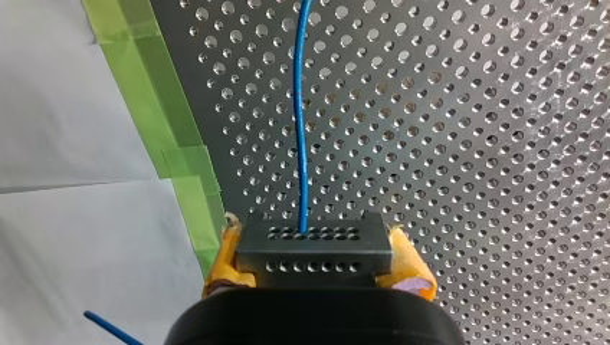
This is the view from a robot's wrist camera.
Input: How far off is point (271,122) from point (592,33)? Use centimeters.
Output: About 24.5 cm
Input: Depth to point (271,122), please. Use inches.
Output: About 14.1 in
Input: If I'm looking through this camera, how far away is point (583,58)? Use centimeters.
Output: About 31.6 cm
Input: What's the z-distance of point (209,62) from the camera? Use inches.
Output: About 13.2 in
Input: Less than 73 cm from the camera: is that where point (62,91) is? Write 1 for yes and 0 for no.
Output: 1
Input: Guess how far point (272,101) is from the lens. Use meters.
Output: About 0.346 m
